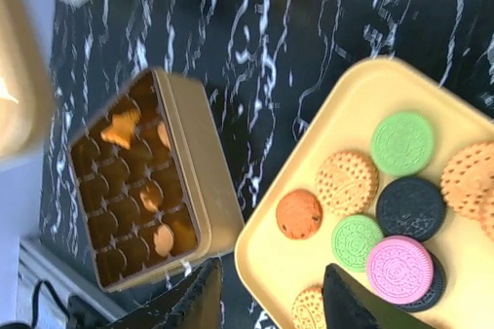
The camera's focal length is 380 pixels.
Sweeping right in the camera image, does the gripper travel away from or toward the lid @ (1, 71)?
away from
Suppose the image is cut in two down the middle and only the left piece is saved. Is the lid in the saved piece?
yes
